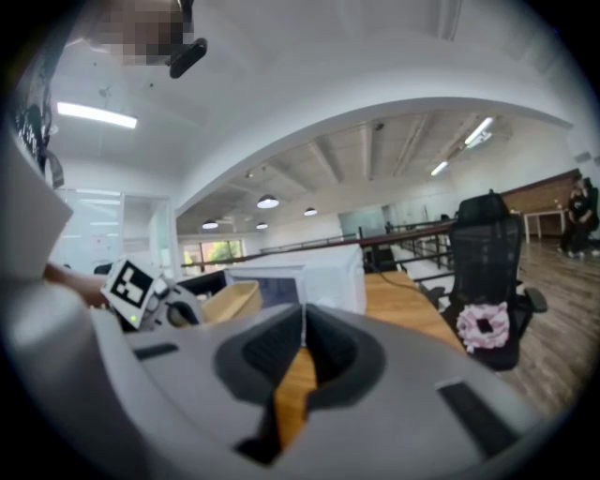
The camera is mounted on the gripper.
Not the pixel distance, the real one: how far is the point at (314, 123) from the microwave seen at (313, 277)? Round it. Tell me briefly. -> The point at (314, 123) and the microwave seen at (313, 277) sit about 145 cm from each other.
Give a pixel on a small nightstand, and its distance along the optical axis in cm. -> I can't find the small nightstand in this picture.
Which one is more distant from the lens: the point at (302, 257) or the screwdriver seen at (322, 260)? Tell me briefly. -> I can't see the screwdriver here.
